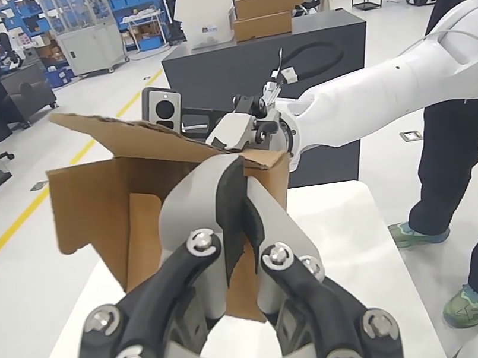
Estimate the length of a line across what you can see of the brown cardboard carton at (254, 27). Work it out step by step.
True size ≈ 20.9 cm
Opposite edges: (234, 32), (291, 21)
Size in the image = √((291 - 234)² + (32 - 21)²) = 58 px
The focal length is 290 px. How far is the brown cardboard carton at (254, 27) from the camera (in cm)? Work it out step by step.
Distance = focal length × true size / size in the image = 290 × 20.9 / 58 = 104.5 cm
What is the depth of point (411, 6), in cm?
494.9
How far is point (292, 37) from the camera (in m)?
0.977
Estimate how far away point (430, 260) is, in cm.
116.8
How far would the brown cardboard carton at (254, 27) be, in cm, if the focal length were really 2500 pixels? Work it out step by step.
Distance = focal length × true size / size in the image = 2500 × 20.9 / 58 = 900.9 cm
